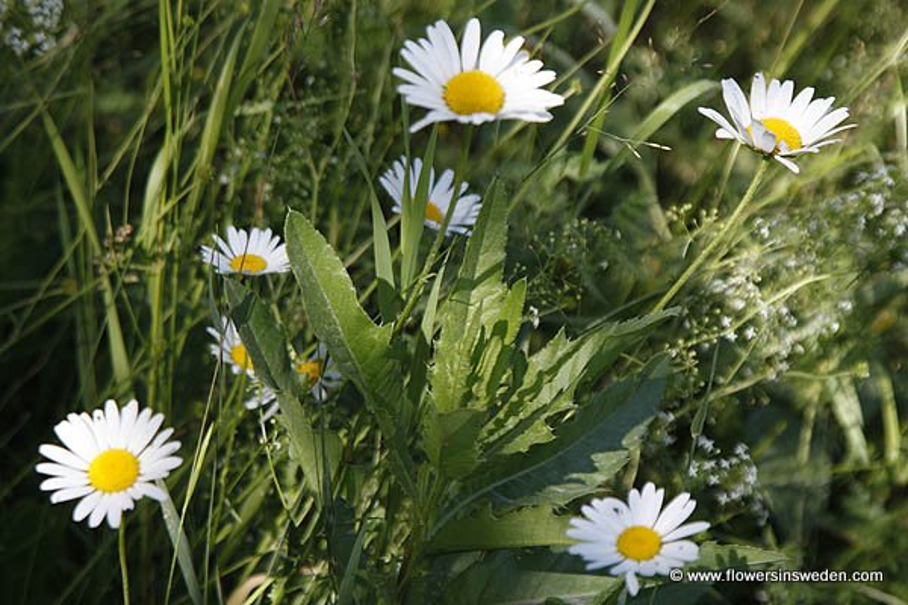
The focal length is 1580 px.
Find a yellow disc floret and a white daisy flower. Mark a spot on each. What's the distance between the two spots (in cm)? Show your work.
Yellow disc floret: pixel (474, 93), depth ≈ 42.2 cm
White daisy flower: pixel (474, 79), depth ≈ 42.8 cm
Difference across the image ≈ 0.4 cm
Depth difference = 42.8 - 42.2 = 0.6 cm
Straight-line distance = sqrt(difference across the image^2 + depth difference^2) = sqrt(0.4^2 + 0.6^2) = 0.7 cm
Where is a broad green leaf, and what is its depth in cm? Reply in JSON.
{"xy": [351, 336], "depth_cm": 43.7}
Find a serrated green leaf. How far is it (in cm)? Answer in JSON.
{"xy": [471, 304], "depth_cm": 44.1}
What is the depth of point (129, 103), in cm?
66.3
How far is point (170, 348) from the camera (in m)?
0.519
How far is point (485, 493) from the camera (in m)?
0.445
